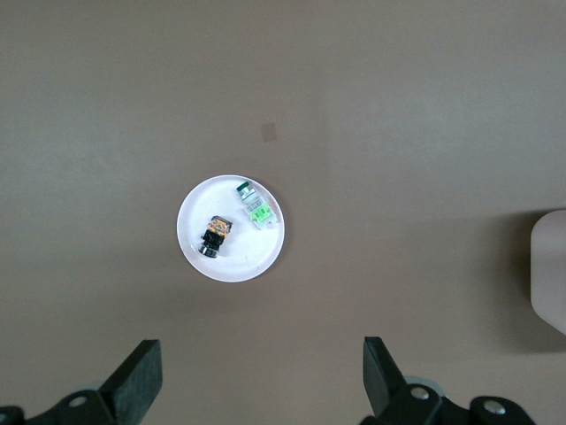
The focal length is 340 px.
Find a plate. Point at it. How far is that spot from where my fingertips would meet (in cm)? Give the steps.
Where the fingertips would meet: pixel (264, 346), depth ≈ 16.4 cm
Plate: pixel (248, 251), depth ≈ 60.3 cm
Ahead = object depth − fingertip depth = 60.3 − 16.4 = 43.9 cm
Right of the fingertips ≈ -5.4 cm
Down from the fingertips ≈ 0.0 cm
Distance = √(ahead² + right² + down²) = √(43.9² + (-5.4)² + 0.0²) = 44.2 cm
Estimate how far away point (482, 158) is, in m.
0.57
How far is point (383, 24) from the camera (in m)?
0.55
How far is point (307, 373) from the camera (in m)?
0.62
